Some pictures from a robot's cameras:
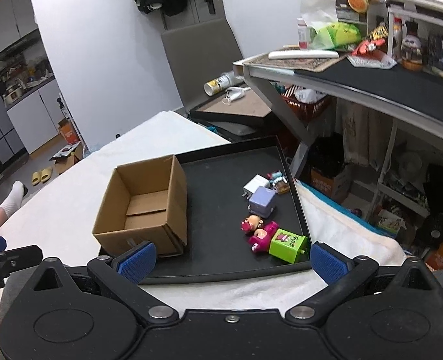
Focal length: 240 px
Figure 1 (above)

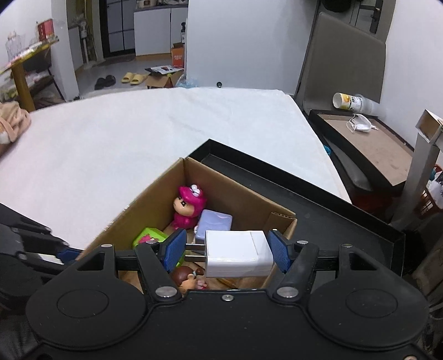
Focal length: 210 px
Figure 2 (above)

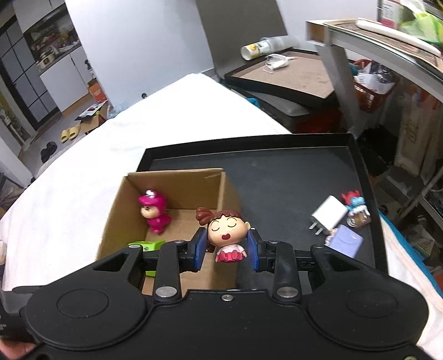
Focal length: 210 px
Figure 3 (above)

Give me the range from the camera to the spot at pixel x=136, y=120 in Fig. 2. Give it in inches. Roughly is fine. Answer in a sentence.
The spot at pixel x=136, y=120 in Fig. 2 is at a depth of 19 inches.

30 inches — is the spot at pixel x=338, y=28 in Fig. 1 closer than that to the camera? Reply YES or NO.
YES

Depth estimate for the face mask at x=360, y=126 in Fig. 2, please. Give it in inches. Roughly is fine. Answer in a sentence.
The photo places the face mask at x=360, y=126 in Fig. 2 at a depth of 23 inches.

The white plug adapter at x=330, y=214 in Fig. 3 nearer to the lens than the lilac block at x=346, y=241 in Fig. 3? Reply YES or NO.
NO

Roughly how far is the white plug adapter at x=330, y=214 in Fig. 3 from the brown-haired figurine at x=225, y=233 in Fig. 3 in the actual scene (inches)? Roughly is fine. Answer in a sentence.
The brown-haired figurine at x=225, y=233 in Fig. 3 lies at a distance from the white plug adapter at x=330, y=214 in Fig. 3 of about 8 inches.

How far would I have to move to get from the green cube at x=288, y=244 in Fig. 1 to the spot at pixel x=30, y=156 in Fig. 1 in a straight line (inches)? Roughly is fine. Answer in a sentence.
The real-world distance between the green cube at x=288, y=244 in Fig. 1 and the spot at pixel x=30, y=156 in Fig. 1 is approximately 128 inches.

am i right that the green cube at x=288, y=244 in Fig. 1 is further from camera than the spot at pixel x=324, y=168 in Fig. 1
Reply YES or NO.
NO

